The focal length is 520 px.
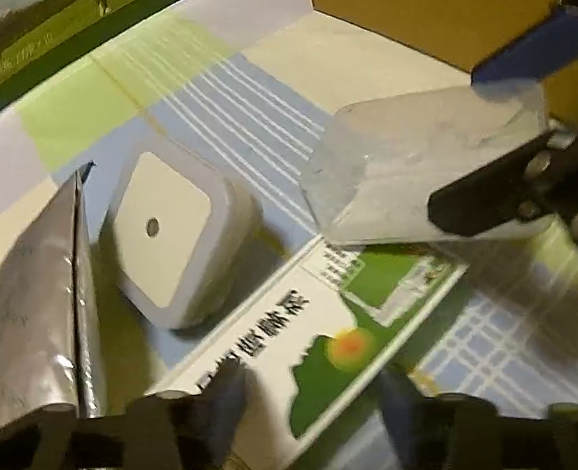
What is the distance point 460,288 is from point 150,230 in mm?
127

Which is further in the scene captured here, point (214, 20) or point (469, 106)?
point (214, 20)

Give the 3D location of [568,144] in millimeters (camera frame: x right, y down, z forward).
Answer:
(64, -21, 107)

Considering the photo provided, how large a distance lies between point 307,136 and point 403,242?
0.112 metres

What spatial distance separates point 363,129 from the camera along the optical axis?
0.619ft

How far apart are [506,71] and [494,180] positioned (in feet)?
0.216

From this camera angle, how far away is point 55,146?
305 mm

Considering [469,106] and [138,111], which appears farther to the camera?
[138,111]

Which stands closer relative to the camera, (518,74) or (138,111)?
(518,74)

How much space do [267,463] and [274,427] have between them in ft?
0.038

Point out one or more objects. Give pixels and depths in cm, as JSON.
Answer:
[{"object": "green-and-white carton", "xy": [318, 335], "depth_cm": 16.8}]

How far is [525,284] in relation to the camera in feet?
0.657

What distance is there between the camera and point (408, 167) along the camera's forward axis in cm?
17.1

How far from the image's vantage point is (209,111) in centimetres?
29.8

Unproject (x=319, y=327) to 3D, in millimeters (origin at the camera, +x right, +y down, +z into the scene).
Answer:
(10, 30, 170)

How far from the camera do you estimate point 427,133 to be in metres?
0.174

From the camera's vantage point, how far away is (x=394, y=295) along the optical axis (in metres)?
0.173

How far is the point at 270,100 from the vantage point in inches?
11.64
